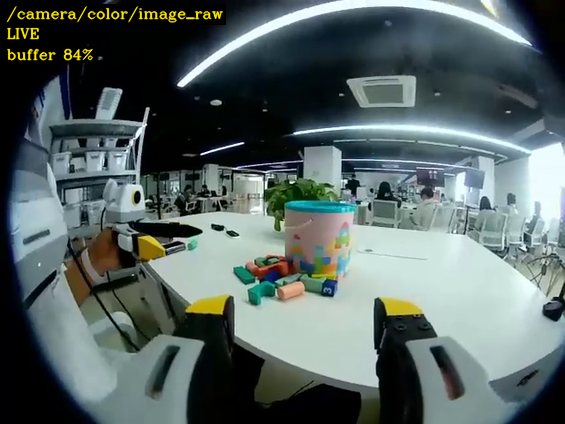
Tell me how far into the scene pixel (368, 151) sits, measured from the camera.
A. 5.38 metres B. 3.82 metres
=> A. 5.38 metres
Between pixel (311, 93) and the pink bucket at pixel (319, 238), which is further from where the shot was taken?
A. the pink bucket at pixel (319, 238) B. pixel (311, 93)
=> B. pixel (311, 93)
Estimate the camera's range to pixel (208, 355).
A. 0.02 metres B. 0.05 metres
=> B. 0.05 metres
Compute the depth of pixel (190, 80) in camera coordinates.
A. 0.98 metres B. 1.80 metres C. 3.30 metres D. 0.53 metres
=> B. 1.80 metres
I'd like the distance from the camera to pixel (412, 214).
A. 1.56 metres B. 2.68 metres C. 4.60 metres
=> B. 2.68 metres
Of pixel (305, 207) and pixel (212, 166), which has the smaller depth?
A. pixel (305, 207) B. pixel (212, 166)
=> A. pixel (305, 207)
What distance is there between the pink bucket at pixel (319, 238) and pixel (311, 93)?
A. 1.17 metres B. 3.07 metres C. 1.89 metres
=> B. 3.07 metres
